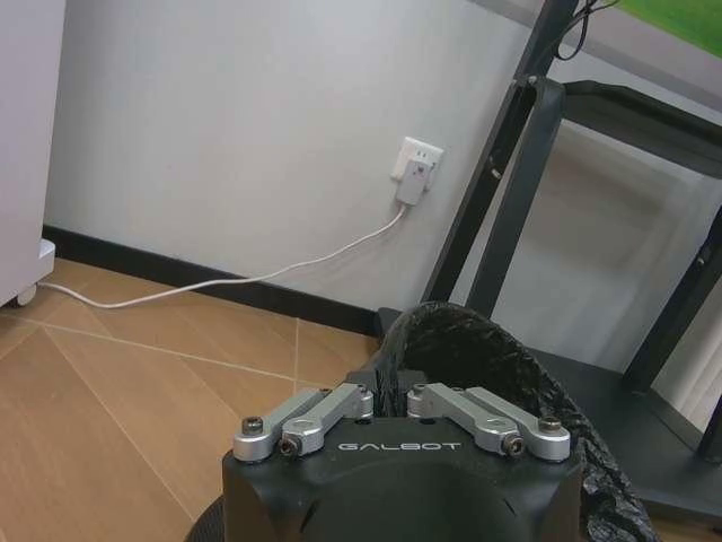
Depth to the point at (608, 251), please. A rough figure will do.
40 inches
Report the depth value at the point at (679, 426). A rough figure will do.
35 inches
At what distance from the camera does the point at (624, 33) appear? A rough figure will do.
33 inches
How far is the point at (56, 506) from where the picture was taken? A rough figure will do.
17 inches
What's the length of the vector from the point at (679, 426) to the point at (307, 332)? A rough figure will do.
31 inches
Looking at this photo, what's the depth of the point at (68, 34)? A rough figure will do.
29 inches
